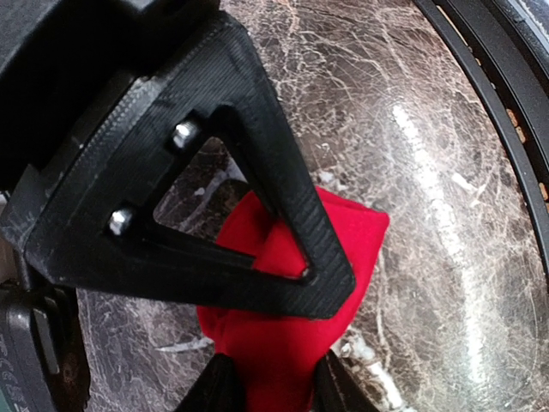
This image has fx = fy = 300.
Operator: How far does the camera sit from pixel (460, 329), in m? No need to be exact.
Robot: 0.09
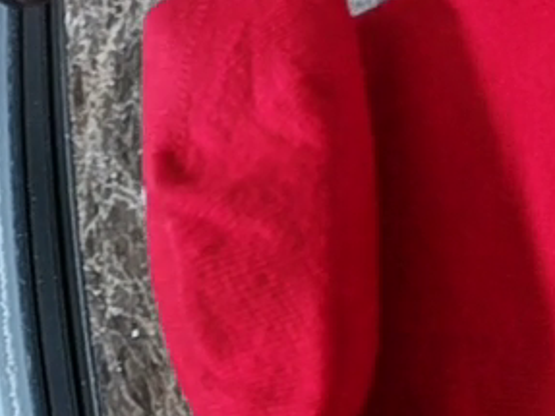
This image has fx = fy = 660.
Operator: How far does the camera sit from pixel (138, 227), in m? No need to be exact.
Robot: 0.16
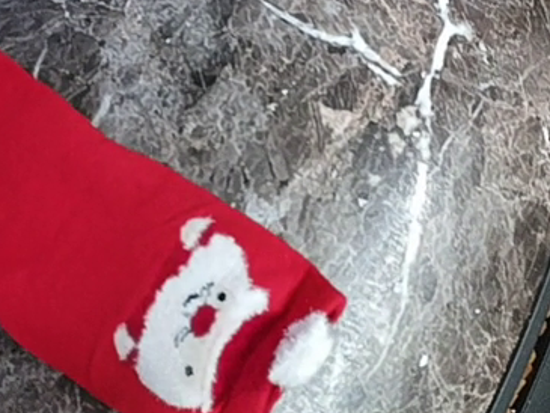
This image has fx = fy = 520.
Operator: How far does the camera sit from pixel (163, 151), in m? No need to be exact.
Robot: 0.20
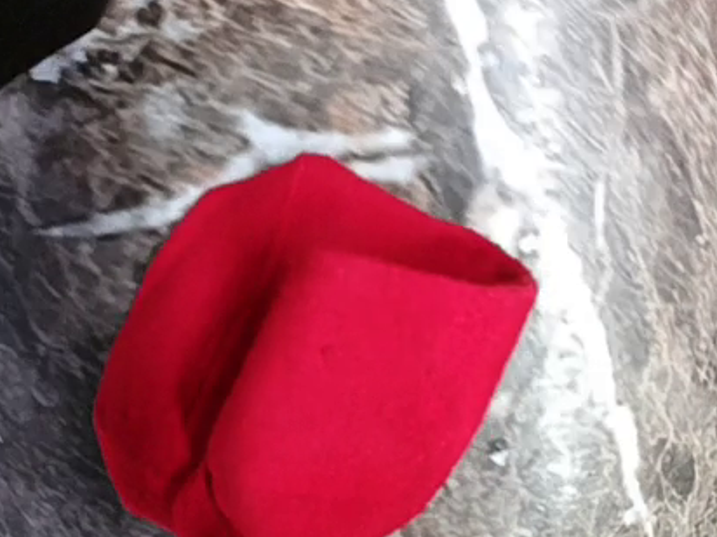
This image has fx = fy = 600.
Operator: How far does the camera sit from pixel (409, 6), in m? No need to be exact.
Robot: 0.10
